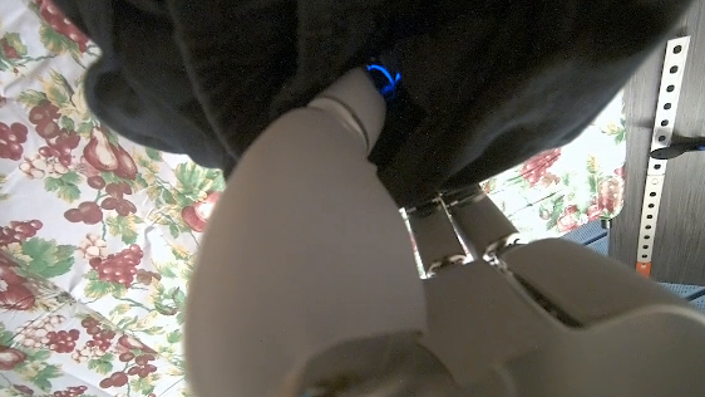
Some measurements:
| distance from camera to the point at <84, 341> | 60.3 centimetres |
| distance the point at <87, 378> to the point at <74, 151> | 51.8 centimetres |
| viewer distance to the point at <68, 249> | 51.4 centimetres |
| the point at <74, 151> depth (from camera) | 46.9 centimetres |
